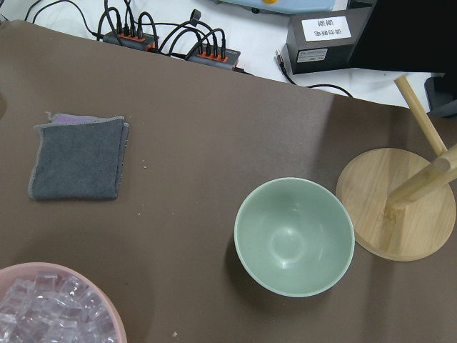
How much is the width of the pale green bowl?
5.3in
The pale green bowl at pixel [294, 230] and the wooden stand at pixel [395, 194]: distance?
5.1in
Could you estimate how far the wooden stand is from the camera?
15.9in
